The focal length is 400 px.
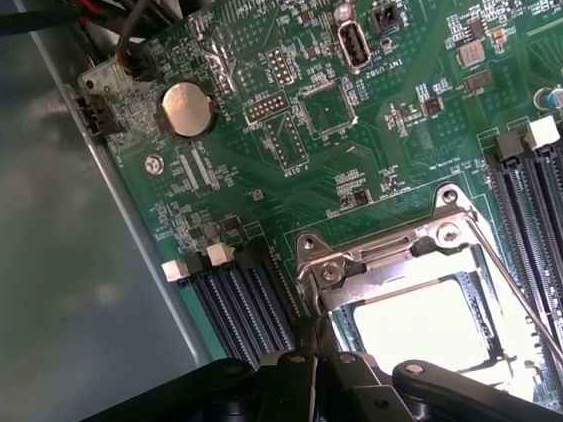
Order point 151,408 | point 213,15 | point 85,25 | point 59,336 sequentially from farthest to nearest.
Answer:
point 85,25, point 213,15, point 59,336, point 151,408

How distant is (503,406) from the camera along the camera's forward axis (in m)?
0.082

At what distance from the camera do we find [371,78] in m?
0.139

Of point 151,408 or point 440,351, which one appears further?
point 440,351

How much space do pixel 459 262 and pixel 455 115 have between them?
53 millimetres

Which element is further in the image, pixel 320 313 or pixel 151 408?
pixel 320 313

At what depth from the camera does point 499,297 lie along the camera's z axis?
0.148 m

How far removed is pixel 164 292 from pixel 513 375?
5.78 inches

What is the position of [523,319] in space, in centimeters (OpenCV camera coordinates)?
(9.3, 4.2, 15.0)

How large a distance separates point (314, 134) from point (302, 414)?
98mm

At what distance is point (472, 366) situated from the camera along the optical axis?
0.154 metres

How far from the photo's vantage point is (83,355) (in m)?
0.122

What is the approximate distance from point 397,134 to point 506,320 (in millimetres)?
84

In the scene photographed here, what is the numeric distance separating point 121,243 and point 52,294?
4.0 centimetres

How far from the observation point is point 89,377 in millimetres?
121

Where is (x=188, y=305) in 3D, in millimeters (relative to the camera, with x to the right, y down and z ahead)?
(-41, 42, 176)

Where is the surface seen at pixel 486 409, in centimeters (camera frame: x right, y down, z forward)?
(4.3, 4.2, 8.2)

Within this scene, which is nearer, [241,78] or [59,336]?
[59,336]

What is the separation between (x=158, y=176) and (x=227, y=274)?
5.0 centimetres

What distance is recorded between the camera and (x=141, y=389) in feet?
0.459

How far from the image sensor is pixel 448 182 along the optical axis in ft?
0.470

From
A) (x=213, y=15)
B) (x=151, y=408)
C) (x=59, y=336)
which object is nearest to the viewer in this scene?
(x=151, y=408)

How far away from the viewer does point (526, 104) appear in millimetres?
132
